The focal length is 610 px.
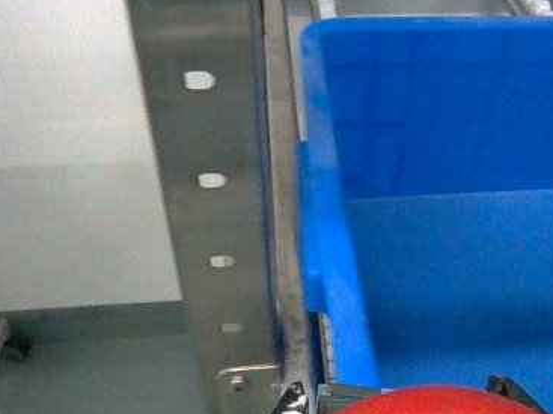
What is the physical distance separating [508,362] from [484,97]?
0.194 meters

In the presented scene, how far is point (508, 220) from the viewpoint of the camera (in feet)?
1.593

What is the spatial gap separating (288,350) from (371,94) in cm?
20.3

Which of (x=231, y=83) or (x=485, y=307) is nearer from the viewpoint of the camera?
(x=231, y=83)

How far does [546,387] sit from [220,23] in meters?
0.311

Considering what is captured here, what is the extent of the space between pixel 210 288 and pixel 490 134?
0.862ft

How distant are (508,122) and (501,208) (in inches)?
2.97

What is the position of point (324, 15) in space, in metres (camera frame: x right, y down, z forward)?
(0.064, -0.244, 0.810)

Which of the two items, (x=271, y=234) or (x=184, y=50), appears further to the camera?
(x=271, y=234)

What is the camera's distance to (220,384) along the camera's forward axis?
38.4 centimetres

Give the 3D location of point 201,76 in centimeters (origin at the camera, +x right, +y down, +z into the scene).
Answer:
(-2.9, -5.2, 25.7)

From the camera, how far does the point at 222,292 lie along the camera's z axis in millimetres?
332

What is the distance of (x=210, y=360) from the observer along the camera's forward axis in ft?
1.210

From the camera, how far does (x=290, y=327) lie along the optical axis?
1.085ft

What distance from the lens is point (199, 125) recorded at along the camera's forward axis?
0.270 m

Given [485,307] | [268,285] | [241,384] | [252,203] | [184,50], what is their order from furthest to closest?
[485,307]
[241,384]
[268,285]
[252,203]
[184,50]

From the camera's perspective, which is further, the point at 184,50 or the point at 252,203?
the point at 252,203

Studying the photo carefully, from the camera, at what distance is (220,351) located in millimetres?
364

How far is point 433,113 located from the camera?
452mm

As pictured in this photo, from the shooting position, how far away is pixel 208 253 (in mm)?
314

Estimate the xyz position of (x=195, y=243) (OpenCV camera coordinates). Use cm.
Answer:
(-3.9, 1.9, 30.9)

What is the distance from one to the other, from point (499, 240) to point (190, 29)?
12.72 inches

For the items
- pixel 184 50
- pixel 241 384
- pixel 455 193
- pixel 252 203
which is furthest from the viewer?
pixel 455 193
